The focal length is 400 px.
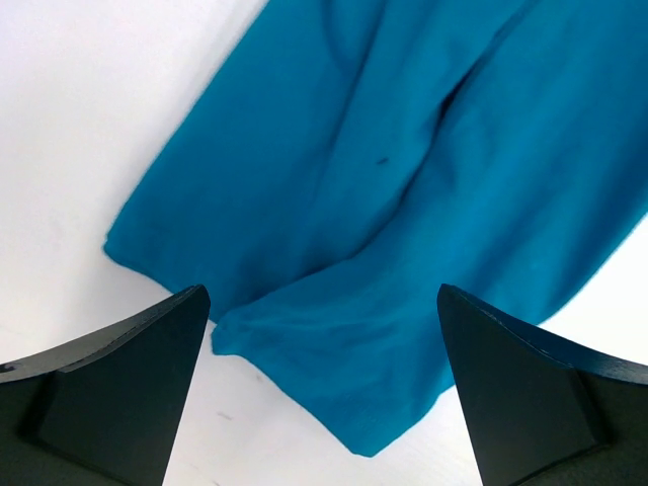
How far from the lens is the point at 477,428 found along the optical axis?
11.5 centimetres

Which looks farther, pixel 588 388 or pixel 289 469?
pixel 289 469

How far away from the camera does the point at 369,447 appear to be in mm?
214

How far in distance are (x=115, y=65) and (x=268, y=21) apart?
0.250 feet

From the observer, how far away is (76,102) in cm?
18.7

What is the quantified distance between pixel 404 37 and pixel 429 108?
27 mm

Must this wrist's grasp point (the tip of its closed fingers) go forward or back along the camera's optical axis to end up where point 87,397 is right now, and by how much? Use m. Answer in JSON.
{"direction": "back", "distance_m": 0.072}

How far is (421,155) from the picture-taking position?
16.3cm

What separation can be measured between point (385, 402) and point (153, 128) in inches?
7.08

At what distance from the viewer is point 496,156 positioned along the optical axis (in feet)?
0.523

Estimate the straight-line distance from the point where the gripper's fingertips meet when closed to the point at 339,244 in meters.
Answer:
0.037

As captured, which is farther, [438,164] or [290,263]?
[290,263]

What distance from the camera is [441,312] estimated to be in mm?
151

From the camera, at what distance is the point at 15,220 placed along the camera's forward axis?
208 millimetres

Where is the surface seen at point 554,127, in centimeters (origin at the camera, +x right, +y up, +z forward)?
(9.3, 5.0, 16.1)

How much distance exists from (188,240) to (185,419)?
4.56 inches

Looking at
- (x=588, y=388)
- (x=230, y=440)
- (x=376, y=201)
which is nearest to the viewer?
(x=588, y=388)

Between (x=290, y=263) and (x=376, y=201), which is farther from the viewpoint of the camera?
(x=290, y=263)

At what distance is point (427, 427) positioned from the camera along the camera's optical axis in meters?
0.224

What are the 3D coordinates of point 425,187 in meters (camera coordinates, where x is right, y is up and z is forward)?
(0.041, 0.025, 0.164)

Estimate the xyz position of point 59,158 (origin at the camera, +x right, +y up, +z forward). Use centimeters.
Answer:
(-13.3, 4.5, 19.6)

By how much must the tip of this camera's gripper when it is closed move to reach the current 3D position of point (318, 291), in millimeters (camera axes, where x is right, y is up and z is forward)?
(-2, -3, 39)

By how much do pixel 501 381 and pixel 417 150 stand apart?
0.316 ft

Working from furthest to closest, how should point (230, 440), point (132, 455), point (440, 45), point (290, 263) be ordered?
point (230, 440), point (290, 263), point (440, 45), point (132, 455)

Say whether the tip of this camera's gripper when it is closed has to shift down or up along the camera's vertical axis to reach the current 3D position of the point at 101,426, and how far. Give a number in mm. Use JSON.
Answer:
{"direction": "down", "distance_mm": 20}

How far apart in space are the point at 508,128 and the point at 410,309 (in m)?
0.089

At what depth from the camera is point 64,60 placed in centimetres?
18.2
